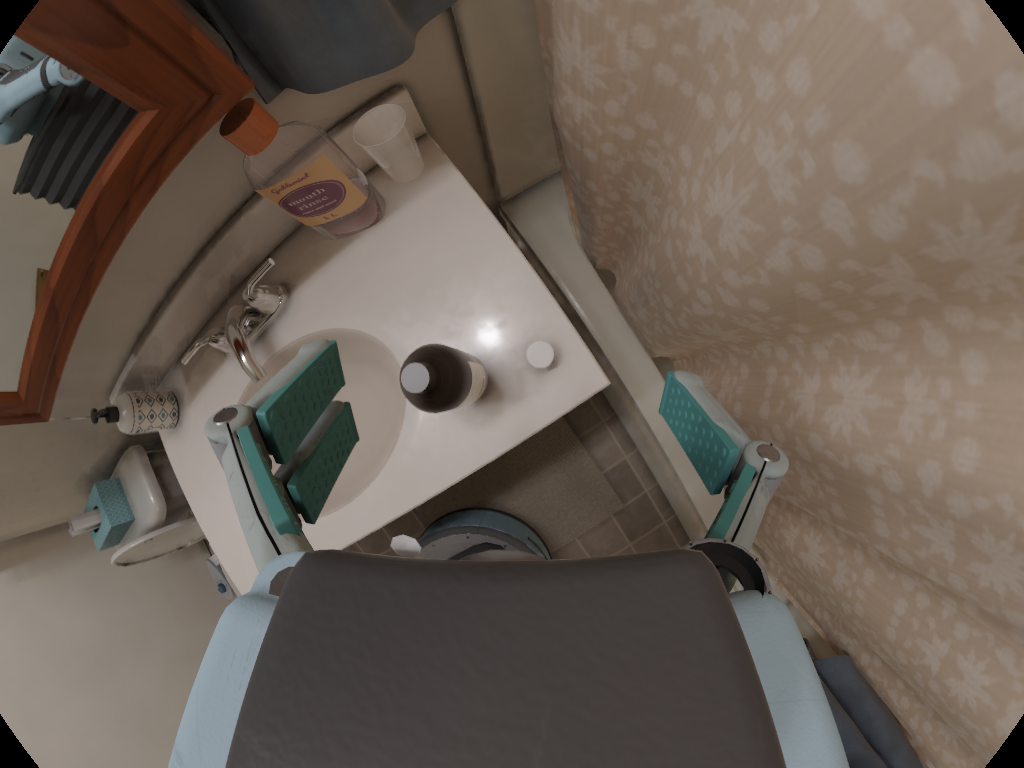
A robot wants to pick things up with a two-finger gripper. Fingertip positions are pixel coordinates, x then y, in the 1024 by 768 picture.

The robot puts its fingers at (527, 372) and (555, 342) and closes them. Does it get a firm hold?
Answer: Yes

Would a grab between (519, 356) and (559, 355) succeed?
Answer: Yes

